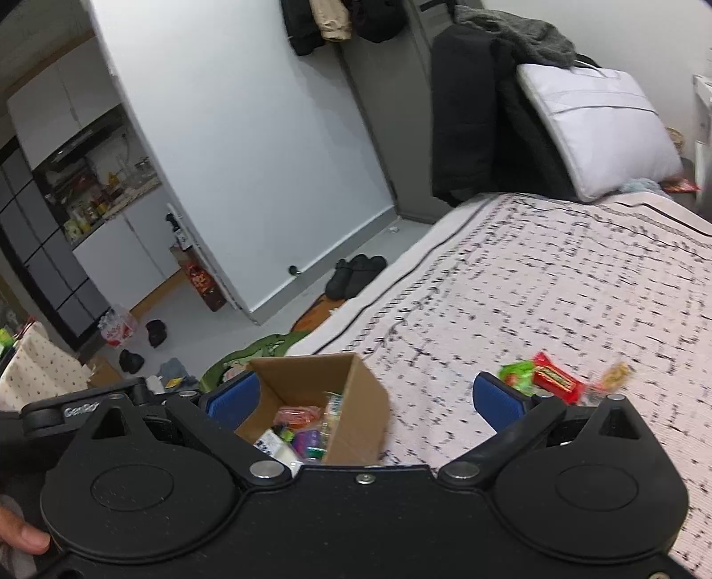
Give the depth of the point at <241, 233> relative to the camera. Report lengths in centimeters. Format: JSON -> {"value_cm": 127.3}
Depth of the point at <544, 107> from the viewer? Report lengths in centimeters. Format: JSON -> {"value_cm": 46.1}
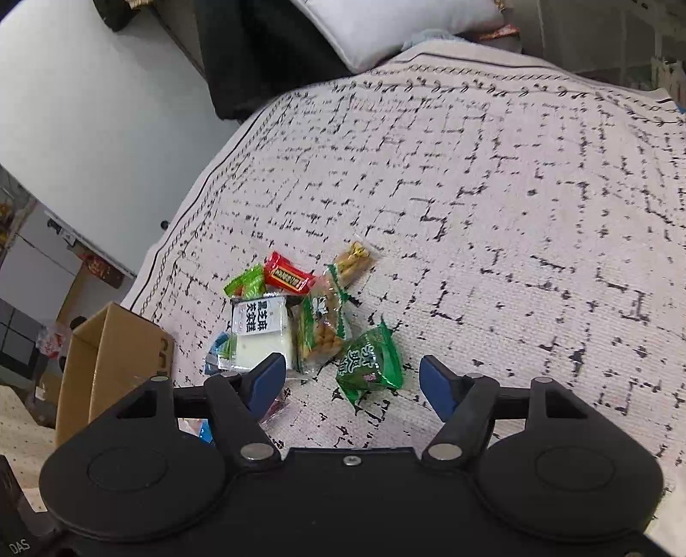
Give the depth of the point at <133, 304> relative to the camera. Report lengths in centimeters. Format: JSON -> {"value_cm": 41.8}
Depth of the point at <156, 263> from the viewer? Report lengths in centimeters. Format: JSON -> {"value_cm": 42.8}
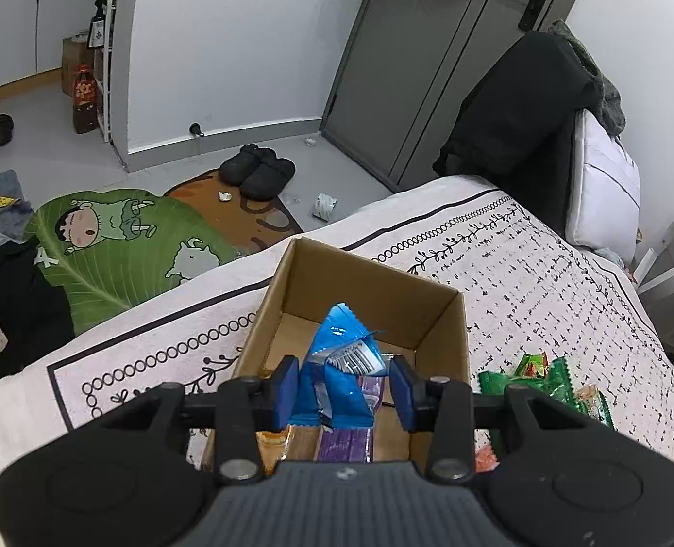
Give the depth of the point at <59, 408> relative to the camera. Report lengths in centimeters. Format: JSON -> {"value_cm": 21.3}
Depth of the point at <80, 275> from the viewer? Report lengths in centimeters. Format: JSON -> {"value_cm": 76.6}
